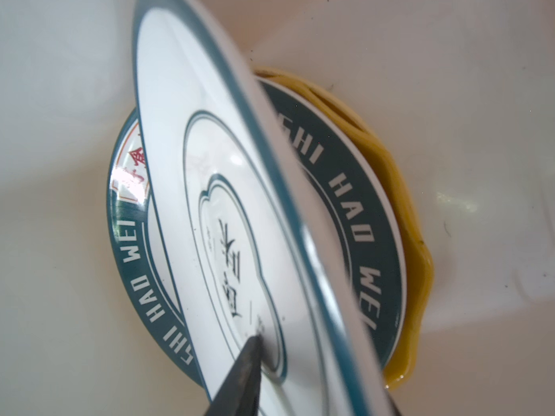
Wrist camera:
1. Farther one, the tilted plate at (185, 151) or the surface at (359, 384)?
That's the tilted plate at (185, 151).
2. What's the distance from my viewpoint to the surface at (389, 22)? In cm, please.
Its depth is about 12.6 centimeters.
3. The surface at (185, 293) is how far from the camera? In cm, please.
It's 16.8 centimeters away.
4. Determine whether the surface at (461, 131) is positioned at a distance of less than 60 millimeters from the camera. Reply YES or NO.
NO
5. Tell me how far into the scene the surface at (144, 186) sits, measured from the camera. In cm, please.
17.6 centimeters.
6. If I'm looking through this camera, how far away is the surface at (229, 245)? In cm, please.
It's about 10.5 centimeters away.
